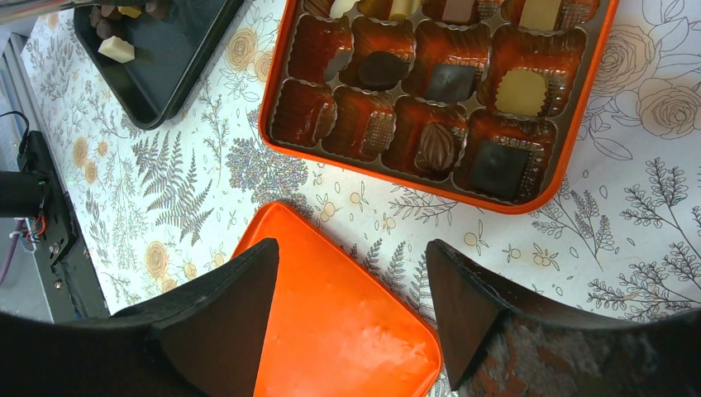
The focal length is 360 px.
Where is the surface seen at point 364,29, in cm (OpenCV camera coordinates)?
(0.7, -11.0, 22.5)

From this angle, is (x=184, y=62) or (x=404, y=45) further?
(x=184, y=62)

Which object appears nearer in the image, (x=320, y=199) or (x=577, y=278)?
(x=577, y=278)

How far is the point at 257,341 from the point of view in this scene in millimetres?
118

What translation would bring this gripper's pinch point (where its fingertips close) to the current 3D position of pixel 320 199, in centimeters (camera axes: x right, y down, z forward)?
(-2.6, -2.1, 13.6)

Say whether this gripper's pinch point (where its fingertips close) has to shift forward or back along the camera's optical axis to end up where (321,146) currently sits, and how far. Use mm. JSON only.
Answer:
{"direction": "forward", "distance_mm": 77}

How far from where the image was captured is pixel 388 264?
25.6cm

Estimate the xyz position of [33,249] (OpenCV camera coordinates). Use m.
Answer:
(-0.470, 0.068, 0.519)

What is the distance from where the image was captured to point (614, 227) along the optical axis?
7.58 inches

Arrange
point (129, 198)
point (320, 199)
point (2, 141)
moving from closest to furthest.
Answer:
point (320, 199)
point (129, 198)
point (2, 141)

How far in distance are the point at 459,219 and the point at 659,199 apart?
103 mm

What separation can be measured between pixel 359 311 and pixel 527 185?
5.64 inches

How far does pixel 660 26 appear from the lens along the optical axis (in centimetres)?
18.6

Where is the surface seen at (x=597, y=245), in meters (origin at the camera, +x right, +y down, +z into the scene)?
(0.135, 0.024, 0.196)

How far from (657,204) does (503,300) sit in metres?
0.163

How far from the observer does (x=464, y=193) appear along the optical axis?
0.589 feet

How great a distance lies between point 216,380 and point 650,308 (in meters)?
0.213

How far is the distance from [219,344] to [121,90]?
0.417 metres

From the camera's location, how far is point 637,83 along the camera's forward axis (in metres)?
0.189

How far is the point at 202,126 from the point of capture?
1.165ft

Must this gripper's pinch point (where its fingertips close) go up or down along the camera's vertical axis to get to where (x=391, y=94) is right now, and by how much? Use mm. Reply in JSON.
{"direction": "up", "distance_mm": 81}

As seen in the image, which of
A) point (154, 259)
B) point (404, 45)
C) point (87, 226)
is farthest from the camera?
point (87, 226)

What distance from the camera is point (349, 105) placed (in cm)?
23.9

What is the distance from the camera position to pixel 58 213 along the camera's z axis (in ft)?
1.566

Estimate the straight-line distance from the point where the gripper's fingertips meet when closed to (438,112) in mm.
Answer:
109

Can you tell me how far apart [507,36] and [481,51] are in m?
0.024

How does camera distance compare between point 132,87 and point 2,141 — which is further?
point 2,141
